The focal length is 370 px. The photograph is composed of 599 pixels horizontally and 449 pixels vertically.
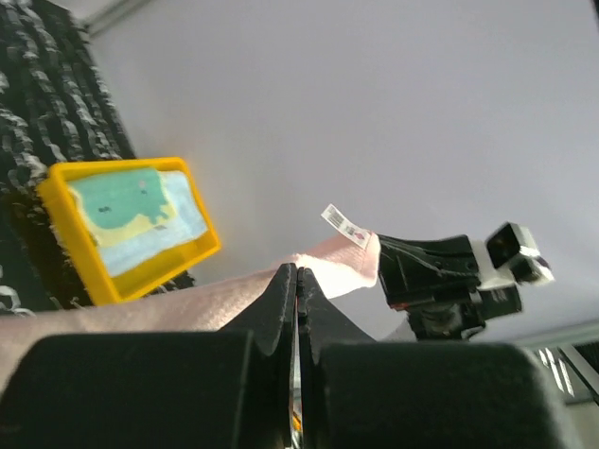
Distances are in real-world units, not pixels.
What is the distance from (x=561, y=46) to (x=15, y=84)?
98.3cm

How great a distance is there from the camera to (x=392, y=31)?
29.50 inches

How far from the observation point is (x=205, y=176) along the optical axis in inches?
35.75

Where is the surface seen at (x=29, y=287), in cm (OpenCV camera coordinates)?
(-38.8, 9.1, 52.6)

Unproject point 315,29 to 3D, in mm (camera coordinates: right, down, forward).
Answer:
(34, -413, 781)

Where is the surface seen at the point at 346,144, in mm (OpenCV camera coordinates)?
(105, -178, 817)

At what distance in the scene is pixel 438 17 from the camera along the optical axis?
0.73 metres

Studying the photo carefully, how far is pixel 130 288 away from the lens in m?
0.65

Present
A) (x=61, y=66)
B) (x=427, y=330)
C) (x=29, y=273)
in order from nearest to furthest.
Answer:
1. (x=427, y=330)
2. (x=29, y=273)
3. (x=61, y=66)

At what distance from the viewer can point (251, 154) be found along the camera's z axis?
0.87 m

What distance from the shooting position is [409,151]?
0.79 metres

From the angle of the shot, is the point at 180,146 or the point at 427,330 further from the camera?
the point at 180,146

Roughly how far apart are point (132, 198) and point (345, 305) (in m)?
0.52

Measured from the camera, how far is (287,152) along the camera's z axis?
0.85 meters

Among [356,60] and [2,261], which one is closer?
[2,261]

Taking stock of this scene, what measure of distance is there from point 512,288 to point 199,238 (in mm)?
692

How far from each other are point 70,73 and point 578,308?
1.18 m

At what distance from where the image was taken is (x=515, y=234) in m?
0.38

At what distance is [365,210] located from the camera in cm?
83.9

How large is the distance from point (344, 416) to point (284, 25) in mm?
883

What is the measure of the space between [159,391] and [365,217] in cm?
82.8

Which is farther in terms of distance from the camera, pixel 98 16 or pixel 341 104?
pixel 98 16

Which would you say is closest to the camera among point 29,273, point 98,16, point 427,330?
point 427,330
